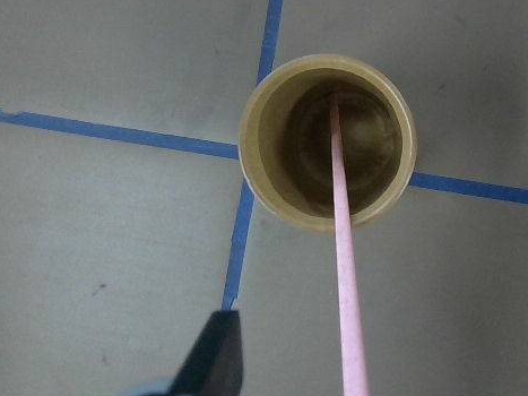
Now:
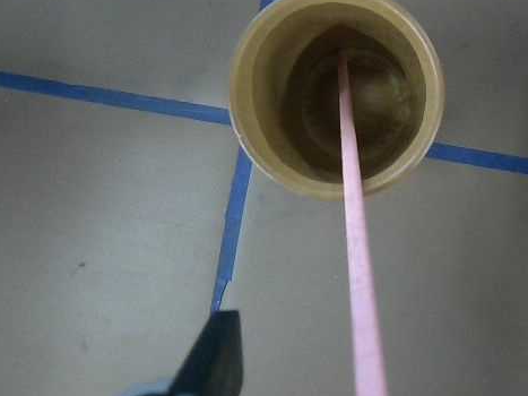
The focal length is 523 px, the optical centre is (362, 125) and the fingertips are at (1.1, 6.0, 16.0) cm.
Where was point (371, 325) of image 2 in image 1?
[356, 336]
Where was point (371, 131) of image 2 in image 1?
[360, 164]
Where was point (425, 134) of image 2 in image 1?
[401, 176]
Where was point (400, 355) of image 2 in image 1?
[388, 362]
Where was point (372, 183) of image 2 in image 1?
[359, 218]
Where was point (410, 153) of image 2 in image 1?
[390, 192]
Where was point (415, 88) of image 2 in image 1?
[396, 129]
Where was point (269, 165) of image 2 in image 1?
[273, 204]
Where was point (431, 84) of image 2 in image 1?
[406, 136]
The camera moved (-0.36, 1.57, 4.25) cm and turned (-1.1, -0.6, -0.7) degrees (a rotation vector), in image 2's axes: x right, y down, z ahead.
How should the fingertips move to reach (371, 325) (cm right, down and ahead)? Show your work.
In image 1: (356, 336)
Lens distortion: small
With the camera's turn undone = (356, 336) rotated by (1.1, 0.6, 0.7) degrees = (359, 324)
Disparity in x = 359 - 371 = -12 px
Pixels from centre = 359 - 362 = -3 px
Depth = (focal length * move right - pixels from centre * move ahead) / disparity = (523 * (-0.36) - (-3) * 4.25) / (-12) = (-188.28 - (-12.75)) / (-12) = -175.53 / (-12) = 14.6 cm
Right of the camera = (x - centre x) * depth / focal length = (371 - 362) * 14.6 / 523 = 0.3 cm
Down from the camera = (y - centre y) * depth / focal length = (325 - 125) * 14.6 / 523 = 5.6 cm
Offset = (right, down, depth) - fingertips = (0.3, 5.6, 14.6) - (1.1, 6.0, 16.0) = (-0.8, -0.4, -1.4) cm
Would closing now pinch that exact spot? yes
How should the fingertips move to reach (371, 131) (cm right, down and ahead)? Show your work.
In image 1: (360, 164)
Lens distortion: small
With the camera's turn undone = (360, 164) rotated by (1.1, 0.6, 0.7) degrees = (365, 154)
Disparity in y = 154 - 131 = 23 px
Pixels from centre = 154 - 125 = 29 px
Depth = (focal length * move down - pixels from centre * move ahead) / disparity = (523 * 1.57 - 29 * 4.25) / 23 = (821.11 - 123.25) / 23 = 697.86 / 23 = 30.3 cm
Right of the camera = (x - centre x) * depth / focal length = (371 - 362) * 30.3 / 523 = 0.5 cm
Down from the camera = (y - centre y) * depth / focal length = (131 - 125) * 30.3 / 523 = 0.3 cm
Offset = (right, down, depth) - fingertips = (0.5, 0.3, 30.3) - (1.1, 6.0, 16.0) = (-0.6, -5.7, 14.3) cm
Would closing now pinch that exact spot? no
